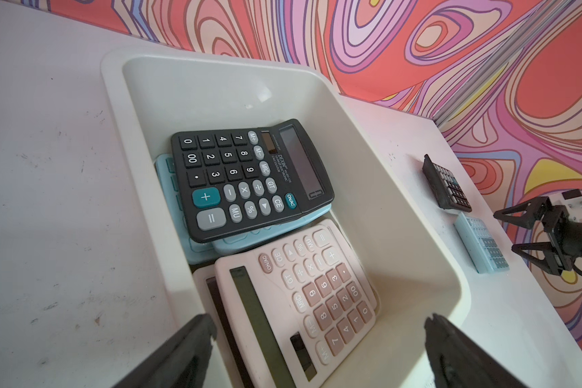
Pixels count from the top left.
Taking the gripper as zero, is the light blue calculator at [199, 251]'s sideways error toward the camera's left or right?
left

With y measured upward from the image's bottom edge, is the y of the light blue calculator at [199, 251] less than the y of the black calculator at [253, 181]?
yes

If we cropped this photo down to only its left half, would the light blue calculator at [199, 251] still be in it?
yes

